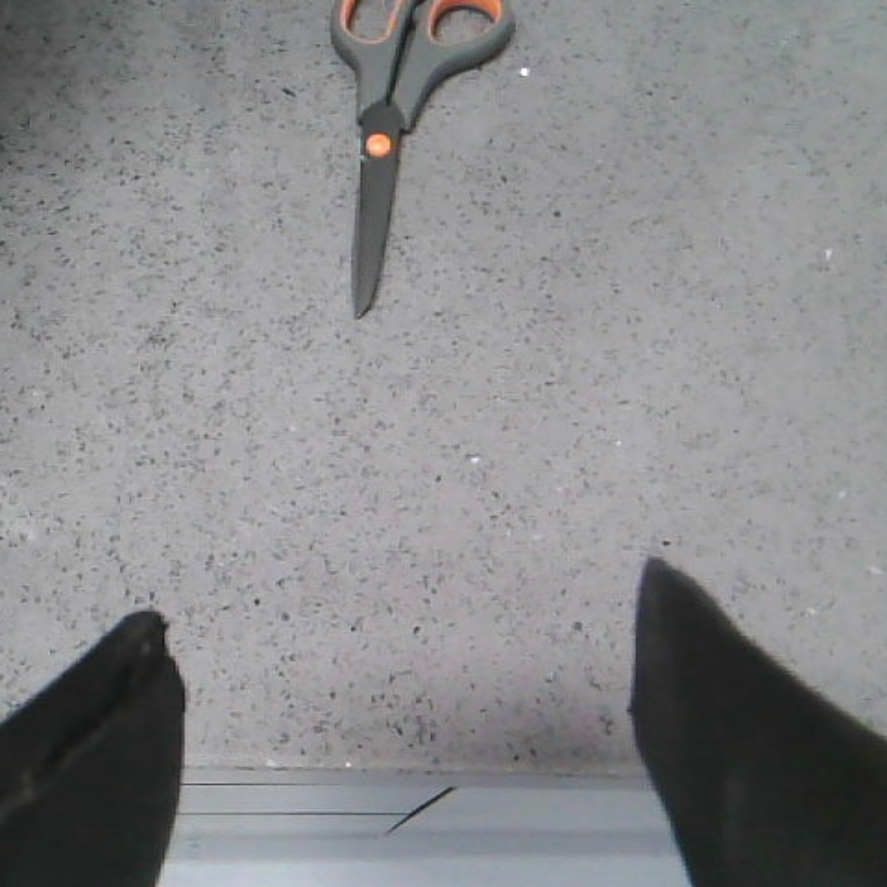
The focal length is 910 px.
(1) Compute the distance from the fingertips to the scissors.
a. 63.9 inches
b. 29.1 inches
c. 13.2 inches
d. 6.0 inches
Solution: c
